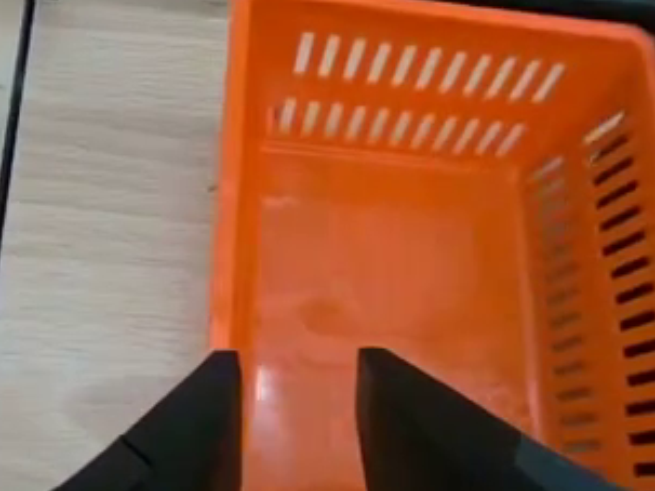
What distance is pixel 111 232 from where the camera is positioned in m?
0.251

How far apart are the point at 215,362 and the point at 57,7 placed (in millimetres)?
235

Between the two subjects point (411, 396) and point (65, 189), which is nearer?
point (411, 396)

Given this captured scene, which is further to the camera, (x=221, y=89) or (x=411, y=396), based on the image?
(x=221, y=89)

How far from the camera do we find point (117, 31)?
283 millimetres

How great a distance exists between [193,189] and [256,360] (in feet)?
0.229

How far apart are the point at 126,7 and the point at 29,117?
0.067m

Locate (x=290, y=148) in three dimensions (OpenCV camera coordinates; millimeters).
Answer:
(-17, -41, 299)

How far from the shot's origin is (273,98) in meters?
0.280

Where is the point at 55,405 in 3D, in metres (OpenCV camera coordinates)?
(-0.091, 0.053, 0.223)

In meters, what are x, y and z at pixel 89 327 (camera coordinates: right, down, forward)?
(-0.084, 0.029, 0.236)

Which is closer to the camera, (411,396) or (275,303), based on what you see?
(411,396)

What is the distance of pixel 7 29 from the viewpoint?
26.6 cm

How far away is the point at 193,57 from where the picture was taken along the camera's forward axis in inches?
11.35

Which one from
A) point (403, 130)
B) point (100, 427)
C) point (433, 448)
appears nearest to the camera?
point (433, 448)

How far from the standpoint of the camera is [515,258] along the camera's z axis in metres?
0.310

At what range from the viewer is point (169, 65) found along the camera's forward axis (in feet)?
0.931

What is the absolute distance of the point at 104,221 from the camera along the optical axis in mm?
252

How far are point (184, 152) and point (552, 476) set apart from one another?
22.5cm

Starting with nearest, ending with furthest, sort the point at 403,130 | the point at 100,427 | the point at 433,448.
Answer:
the point at 433,448 → the point at 100,427 → the point at 403,130

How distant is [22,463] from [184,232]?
99mm

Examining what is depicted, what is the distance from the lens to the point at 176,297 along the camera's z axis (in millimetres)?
250
